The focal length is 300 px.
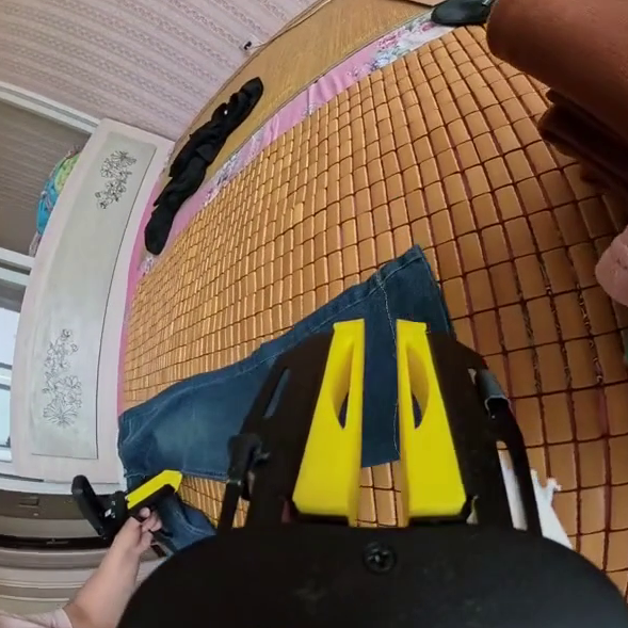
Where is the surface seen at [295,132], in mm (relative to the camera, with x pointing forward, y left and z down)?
(528, 49, -348)

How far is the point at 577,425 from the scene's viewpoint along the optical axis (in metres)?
0.144

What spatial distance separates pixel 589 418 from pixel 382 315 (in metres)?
0.204

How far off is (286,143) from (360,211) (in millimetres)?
309

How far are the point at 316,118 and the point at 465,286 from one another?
440mm

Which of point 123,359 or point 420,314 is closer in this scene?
point 420,314

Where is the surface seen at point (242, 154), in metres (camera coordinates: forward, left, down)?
(0.698, 0.194, -0.396)

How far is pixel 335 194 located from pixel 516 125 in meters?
0.240

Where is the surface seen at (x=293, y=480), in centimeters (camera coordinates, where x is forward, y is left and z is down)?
(6.4, 0.6, 3.8)

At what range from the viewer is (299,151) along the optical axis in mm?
496

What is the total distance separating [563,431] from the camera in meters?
0.151

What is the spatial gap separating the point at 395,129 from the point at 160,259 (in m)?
0.925

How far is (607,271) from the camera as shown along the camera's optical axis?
67 mm

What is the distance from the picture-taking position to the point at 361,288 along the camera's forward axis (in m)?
0.315

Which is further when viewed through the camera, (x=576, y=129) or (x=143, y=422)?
(x=143, y=422)

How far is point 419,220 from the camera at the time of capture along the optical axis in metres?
0.284

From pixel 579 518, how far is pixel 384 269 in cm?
28.3

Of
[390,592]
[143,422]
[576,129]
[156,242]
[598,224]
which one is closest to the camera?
[390,592]

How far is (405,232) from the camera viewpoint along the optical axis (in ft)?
0.962

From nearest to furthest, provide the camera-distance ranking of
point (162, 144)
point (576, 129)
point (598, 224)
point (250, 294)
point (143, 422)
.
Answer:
point (576, 129) < point (598, 224) < point (250, 294) < point (143, 422) < point (162, 144)

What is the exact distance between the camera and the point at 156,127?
5.048ft

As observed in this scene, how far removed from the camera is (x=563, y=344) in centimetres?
16.5
